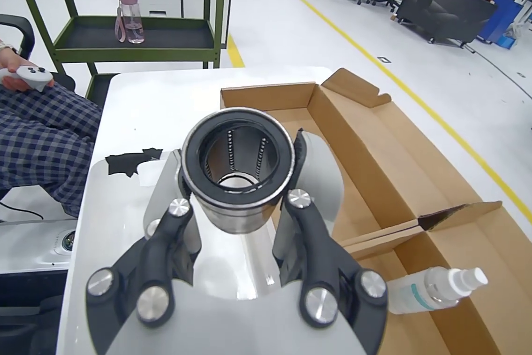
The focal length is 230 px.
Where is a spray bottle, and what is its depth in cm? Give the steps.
Location: (433, 289)
Endpoints: (433, 267), (440, 308)
Size in pixels = √((440 - 433)² + (308 - 267)²) = 42 px
Physical size ≈ 4.0 cm
Depth = focal length × physical size / size in pixels = 230 × 4.0 / 42 = 21.9 cm
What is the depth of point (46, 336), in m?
0.454
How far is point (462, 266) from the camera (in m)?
0.267
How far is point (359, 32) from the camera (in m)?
2.749
